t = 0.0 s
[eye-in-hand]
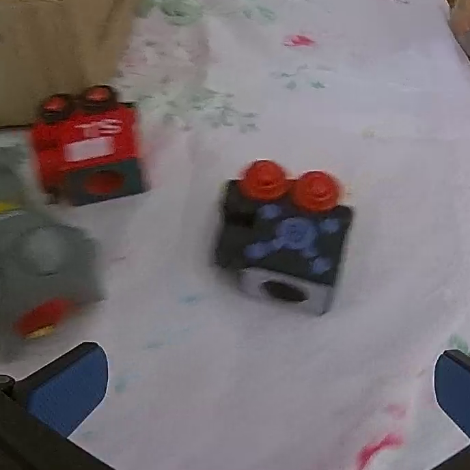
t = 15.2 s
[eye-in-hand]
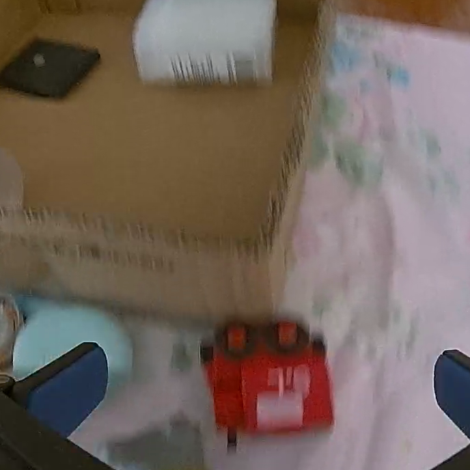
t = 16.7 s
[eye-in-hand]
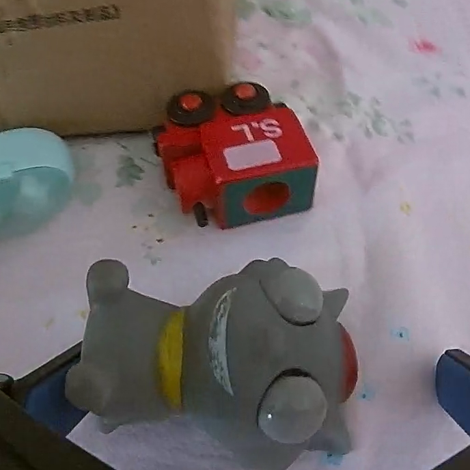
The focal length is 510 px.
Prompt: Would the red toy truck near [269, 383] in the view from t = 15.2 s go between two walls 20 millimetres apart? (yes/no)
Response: no

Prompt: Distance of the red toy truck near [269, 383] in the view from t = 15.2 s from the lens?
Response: Close to 196 millimetres.

